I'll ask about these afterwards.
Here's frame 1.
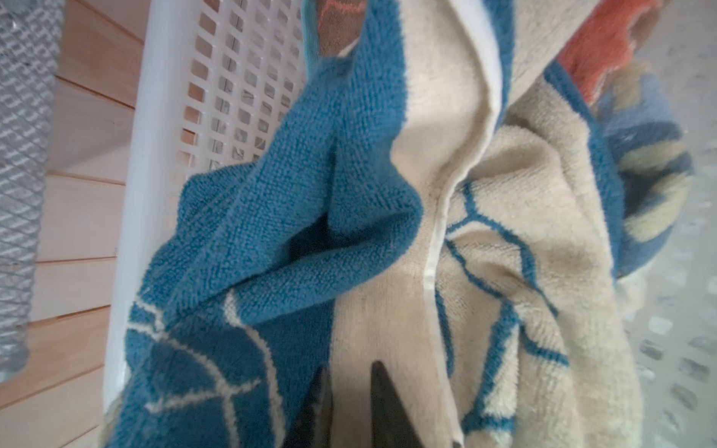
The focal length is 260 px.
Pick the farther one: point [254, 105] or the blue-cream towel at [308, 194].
point [254, 105]
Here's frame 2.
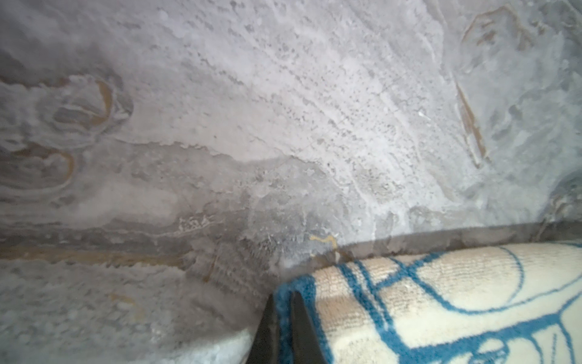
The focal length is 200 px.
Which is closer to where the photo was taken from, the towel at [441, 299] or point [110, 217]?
point [110, 217]
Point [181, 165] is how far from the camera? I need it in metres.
0.084 meters
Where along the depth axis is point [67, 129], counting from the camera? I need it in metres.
0.073 meters
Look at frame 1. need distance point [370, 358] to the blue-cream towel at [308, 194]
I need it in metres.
0.063 meters
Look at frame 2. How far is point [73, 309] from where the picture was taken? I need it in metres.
0.078 meters
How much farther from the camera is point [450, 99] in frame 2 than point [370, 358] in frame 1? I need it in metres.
0.022 meters
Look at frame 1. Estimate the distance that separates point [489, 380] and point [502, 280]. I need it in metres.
0.039 meters
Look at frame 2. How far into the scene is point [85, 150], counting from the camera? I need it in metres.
0.075 meters
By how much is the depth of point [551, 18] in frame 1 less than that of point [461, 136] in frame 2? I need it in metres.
0.049 meters
